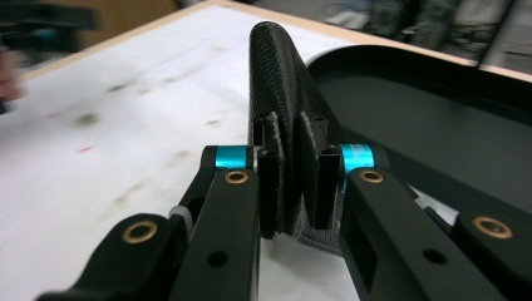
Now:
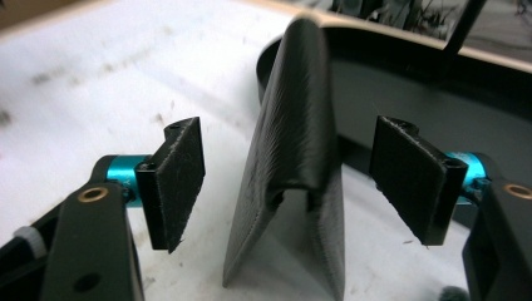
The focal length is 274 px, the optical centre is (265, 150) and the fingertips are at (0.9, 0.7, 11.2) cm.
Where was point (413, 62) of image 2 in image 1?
[439, 78]
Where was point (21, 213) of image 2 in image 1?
[107, 195]
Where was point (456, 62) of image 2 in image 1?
[479, 77]
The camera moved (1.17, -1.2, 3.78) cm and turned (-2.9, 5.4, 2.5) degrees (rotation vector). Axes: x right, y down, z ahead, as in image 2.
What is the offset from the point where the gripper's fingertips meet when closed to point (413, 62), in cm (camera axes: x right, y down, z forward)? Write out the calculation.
Match in image 1: (439, 78)
Lens distortion: small
Corrected for the turn = (439, 78) rotated by (2.9, -5.4, -2.5) degrees = (404, 60)
Disparity in x = 404 - 413 = -9 px, too small to triangulate
Depth: about 27.5 cm
Right of the camera: about 15.0 cm
Down from the camera: about -8.9 cm
From the fingertips = (right, down, depth) - fingertips = (15.0, -8.9, 27.5) - (0.9, 0.7, 11.2) = (14.1, -9.6, 16.3) cm
Is that point where the fingertips would close? no
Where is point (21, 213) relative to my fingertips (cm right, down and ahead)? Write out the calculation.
Match in image 1: (107, 195)
Lens distortion: small
Corrected for the turn = (107, 195) rotated by (2.9, -5.4, -2.5) degrees = (74, 191)
Disparity in x = 74 - 21 = 53 px
Pixels from centre = 74 - 265 = -191 px
Depth = (focal length * move right - pixels from centre * move ahead) / disparity = (274 * 1.17 - (-191) * 3.78) / 53 = (320.58 - (-721.98)) / 53 = 1042.56 / 53 = 19.7 cm
Right of the camera: about -17.7 cm
Down from the camera: about 4.6 cm
From the fingertips = (right, down, depth) - fingertips = (-17.7, 4.6, 19.7) - (0.9, 0.7, 11.2) = (-18.6, 3.9, 8.5) cm
Is that point where the fingertips would close? no
